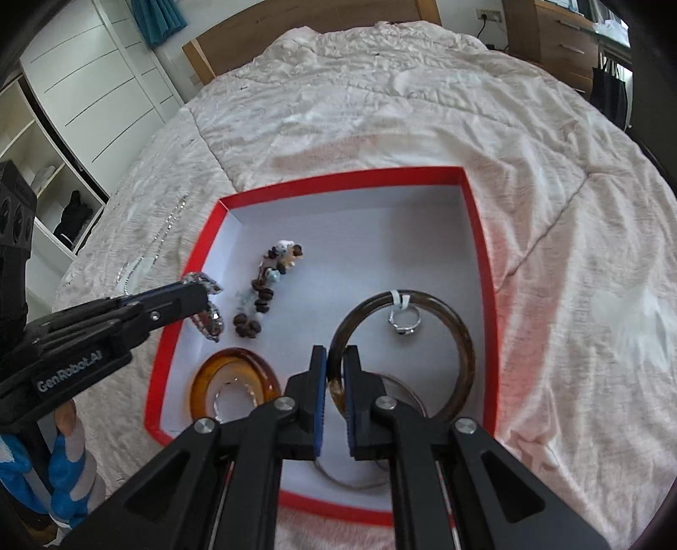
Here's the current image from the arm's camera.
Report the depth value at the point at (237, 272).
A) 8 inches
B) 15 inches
A
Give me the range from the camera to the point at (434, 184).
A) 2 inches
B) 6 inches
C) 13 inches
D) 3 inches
B
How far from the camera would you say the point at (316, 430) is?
3 inches.
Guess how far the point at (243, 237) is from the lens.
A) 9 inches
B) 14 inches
A
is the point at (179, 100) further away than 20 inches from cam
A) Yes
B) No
A
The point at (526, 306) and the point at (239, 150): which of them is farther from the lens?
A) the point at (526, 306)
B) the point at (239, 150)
B
